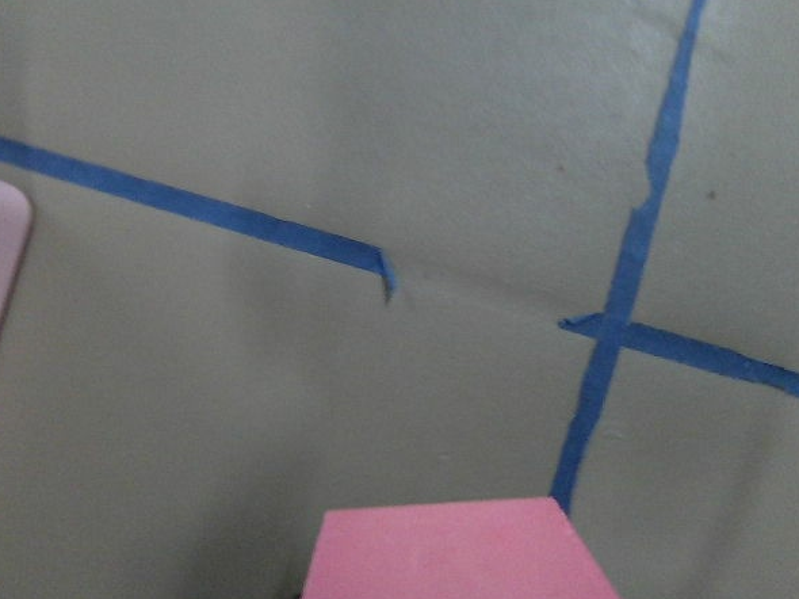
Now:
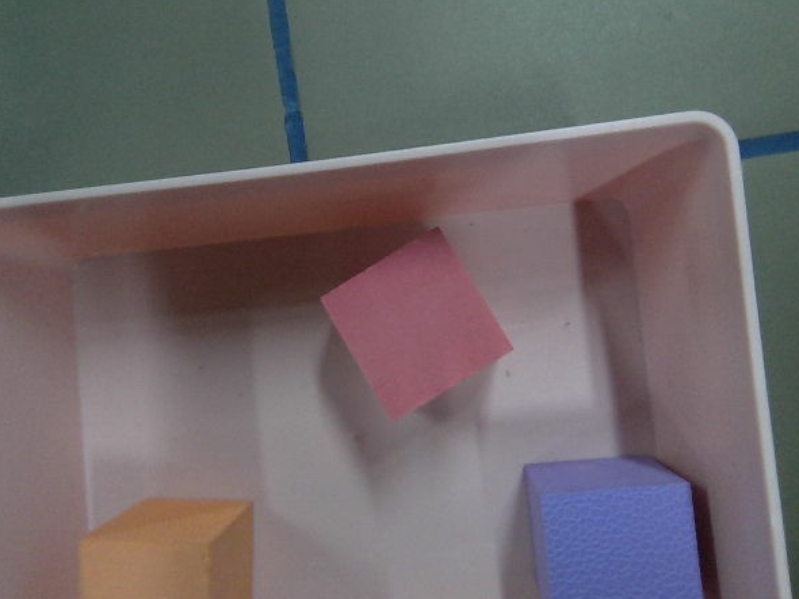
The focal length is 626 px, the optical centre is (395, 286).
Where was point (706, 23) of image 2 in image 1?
[223, 36]
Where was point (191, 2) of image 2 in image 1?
out of view
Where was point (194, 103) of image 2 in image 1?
out of view
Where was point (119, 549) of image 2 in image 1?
out of view
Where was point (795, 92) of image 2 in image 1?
[281, 167]
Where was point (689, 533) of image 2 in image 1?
out of view
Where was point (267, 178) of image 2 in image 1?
out of view
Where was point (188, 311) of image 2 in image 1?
out of view
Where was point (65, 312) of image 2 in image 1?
out of view
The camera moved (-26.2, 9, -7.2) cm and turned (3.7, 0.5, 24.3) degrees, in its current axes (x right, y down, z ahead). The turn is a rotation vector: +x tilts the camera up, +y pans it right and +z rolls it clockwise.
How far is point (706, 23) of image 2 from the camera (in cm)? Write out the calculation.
In image 1: (223, 36)
Lens distortion: small
Without the rotation = (223, 36) rotated by (-3.7, -0.5, -24.3) degrees = (143, 172)
Parallax in x = 143 - 706 = -563 px
Pixels from centre = 143 - 395 = -252 px
Depth = (focal length * move right - pixels from centre * move ahead) / parallax = (626 * (-26.2) - (-252) * (-7.2)) / (-563) = (-16401.2 - 1814.4) / (-563) = -18215.6 / (-563) = 32.4 cm
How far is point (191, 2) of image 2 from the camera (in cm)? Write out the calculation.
In image 1: out of view, so can't triangulate
Estimated depth ≈ 35.1 cm
